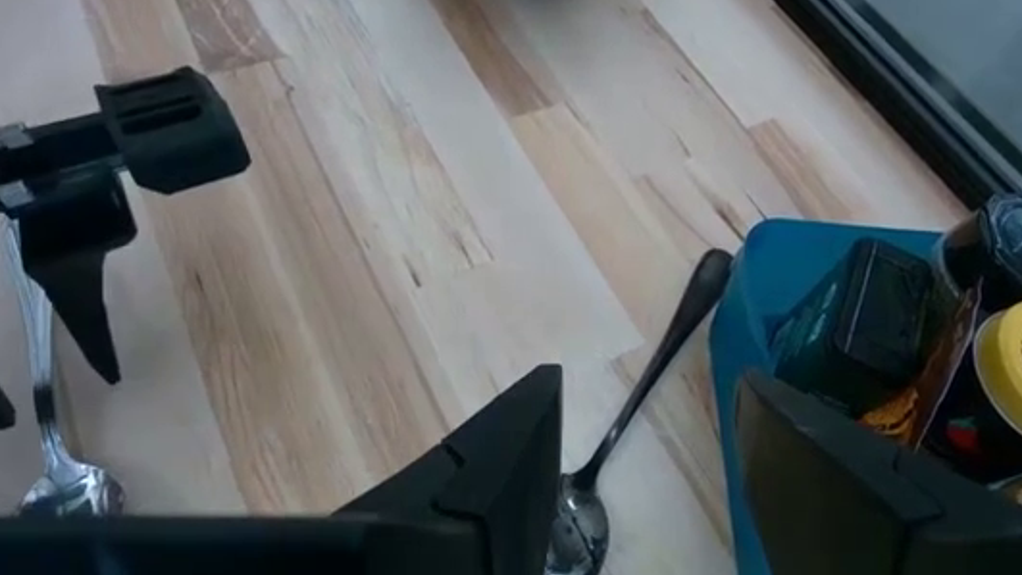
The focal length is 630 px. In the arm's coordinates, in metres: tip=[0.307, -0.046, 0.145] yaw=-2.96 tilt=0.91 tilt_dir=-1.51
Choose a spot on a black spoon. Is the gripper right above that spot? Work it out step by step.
Black spoon: at (582, 524)
Where the gripper would land: (561, 536)
Offset right in the picture ≈ 0.008 m
Offset up in the picture ≈ 0.006 m
Picture right, in the arm's axes = (cos(yaw), sin(yaw)) = (cos(-2.96), sin(-2.96)) = (-0.984, -0.181)
Picture up, in the arm's axes = (-sin(yaw), cos(yaw)) = (0.181, -0.984)
Move = offset right × picture right + offset up × picture up = 0.008 × (-0.984, -0.181) + 0.006 × (0.181, -0.984) = (-0.007, -0.007) m
New position = tip + move = (0.307, -0.046) + (-0.007, -0.007) = (0.300, -0.053) m
Length of the move = √((-0.007)² + (-0.007)²) = 0.010 m
Lined up (within 0.02 m)? 0.010 < 0.02, so yes
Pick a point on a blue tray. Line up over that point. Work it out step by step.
Blue tray: at (792, 252)
Where the gripper would land: (561, 536)
Offset right in the picture ≈ 0.090 m
Offset up in the picture ≈ 0.110 m
Picture right, in the arm's axes = (cos(yaw), sin(yaw)) = (cos(-2.96), sin(-2.96)) = (-0.984, -0.181)
Picture up, in the arm's axes = (-sin(yaw), cos(yaw)) = (0.181, -0.984)
Move = offset right × picture right + offset up × picture up = 0.090 × (-0.984, -0.181) + 0.110 × (0.181, -0.984) = (-0.069, -0.125) m
New position = tip + move = (0.307, -0.046) + (-0.069, -0.125) = (0.238, -0.171) m
Length of the move = √((-0.069)² + (-0.125)²) = 0.143 m
Lined up before moving (within 0.02 m)? 0.143 ≥ 0.02, so no
